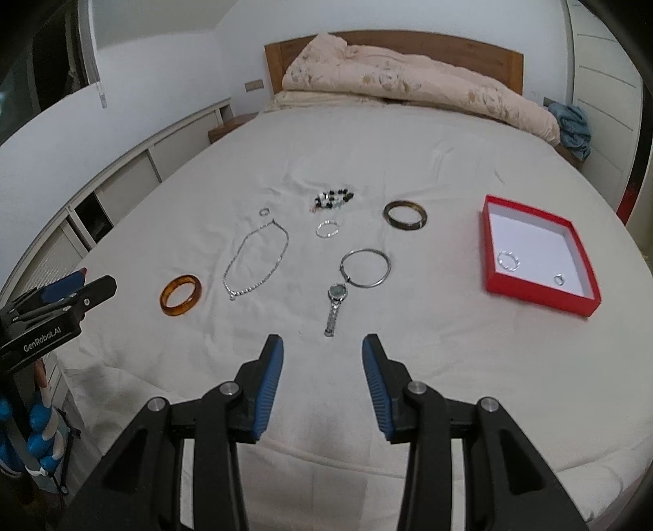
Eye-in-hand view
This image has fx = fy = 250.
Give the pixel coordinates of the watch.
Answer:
(335, 306)
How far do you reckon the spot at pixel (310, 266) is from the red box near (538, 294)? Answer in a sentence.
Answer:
They're about 323mm apart.
